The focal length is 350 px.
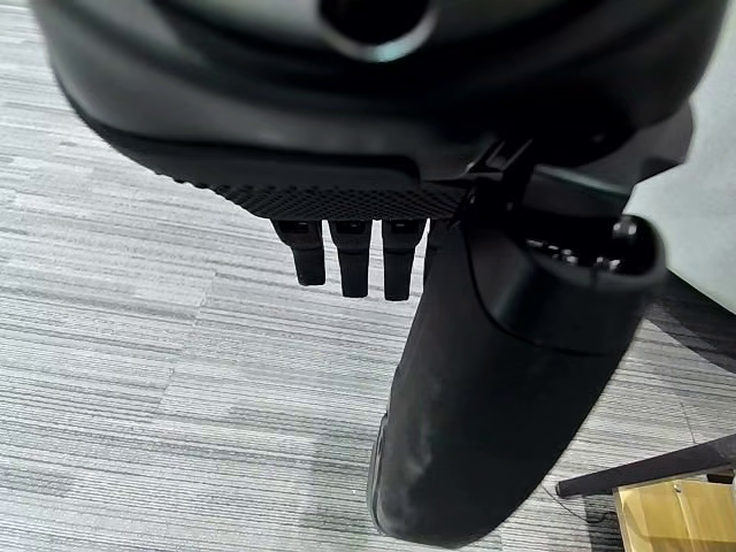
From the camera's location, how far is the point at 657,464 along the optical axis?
412 millimetres

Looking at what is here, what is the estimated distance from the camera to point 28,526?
0.42 metres

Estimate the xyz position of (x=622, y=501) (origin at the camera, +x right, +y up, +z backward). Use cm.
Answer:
(32.4, -29.3, -47.7)

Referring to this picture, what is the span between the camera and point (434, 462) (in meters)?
0.09

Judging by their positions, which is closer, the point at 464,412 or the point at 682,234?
the point at 464,412

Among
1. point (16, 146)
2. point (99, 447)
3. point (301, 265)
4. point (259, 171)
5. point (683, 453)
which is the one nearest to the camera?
point (259, 171)

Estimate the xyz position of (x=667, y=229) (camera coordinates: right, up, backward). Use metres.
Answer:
(0.483, 0.097, -0.602)

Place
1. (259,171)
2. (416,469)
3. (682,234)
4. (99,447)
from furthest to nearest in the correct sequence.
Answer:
(682,234) > (99,447) > (416,469) > (259,171)

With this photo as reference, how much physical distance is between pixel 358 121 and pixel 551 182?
0.03 m

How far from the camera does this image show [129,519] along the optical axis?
0.44 m

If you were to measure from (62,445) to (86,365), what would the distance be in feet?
0.37

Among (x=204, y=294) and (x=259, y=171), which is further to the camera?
(x=204, y=294)

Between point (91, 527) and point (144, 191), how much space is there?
1.883 ft

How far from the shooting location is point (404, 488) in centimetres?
12.3

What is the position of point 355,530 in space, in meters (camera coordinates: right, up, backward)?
(-0.037, -0.323, -0.465)

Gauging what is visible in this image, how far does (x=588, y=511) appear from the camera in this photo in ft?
1.68

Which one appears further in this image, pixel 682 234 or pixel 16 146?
pixel 16 146

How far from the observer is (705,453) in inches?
13.98

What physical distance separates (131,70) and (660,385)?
0.80 m

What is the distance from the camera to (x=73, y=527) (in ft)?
1.41

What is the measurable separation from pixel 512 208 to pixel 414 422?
5.7 centimetres

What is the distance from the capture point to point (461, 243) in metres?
0.07

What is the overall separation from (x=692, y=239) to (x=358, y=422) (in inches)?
24.37
